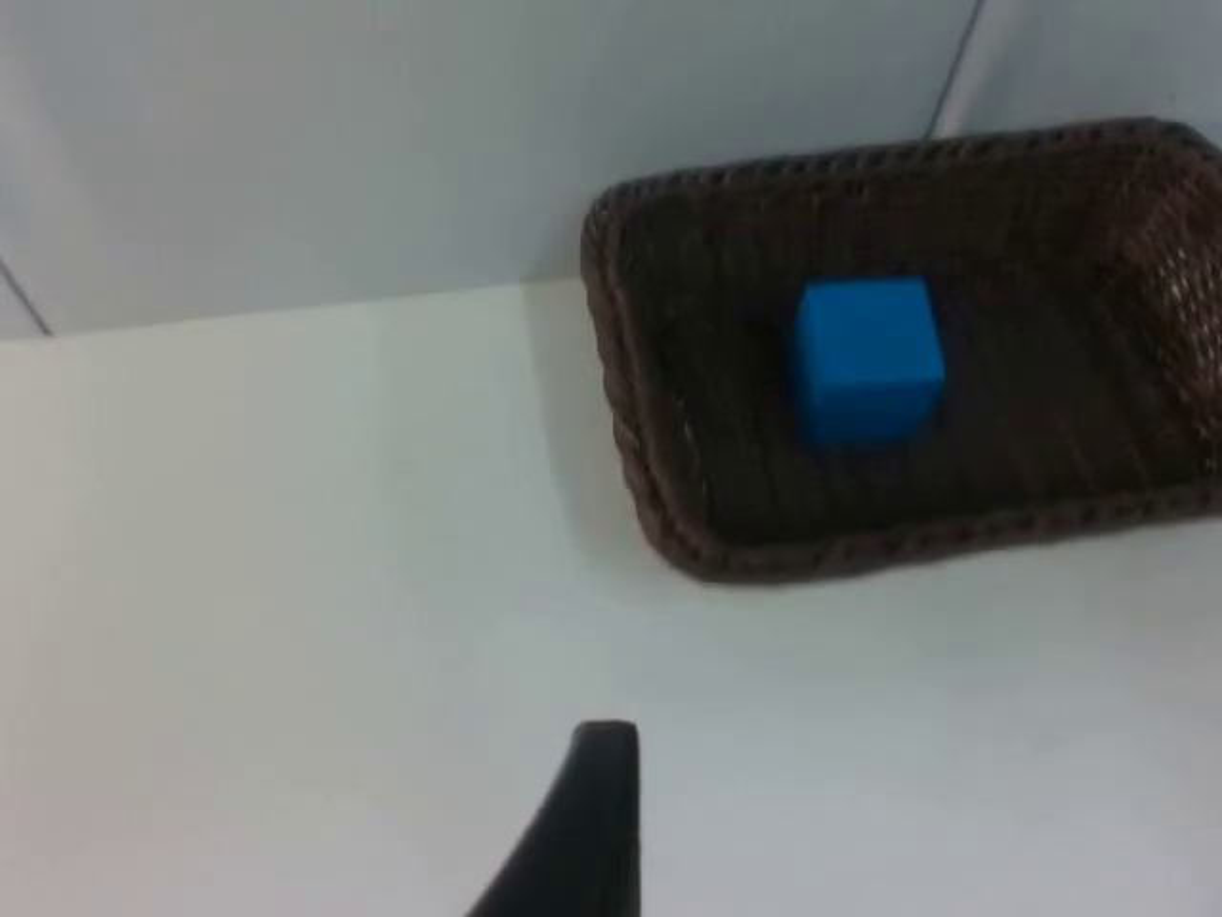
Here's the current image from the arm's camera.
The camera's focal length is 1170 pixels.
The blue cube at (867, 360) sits 46.1 cm from the camera.
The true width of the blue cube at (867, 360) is 6.1 cm.
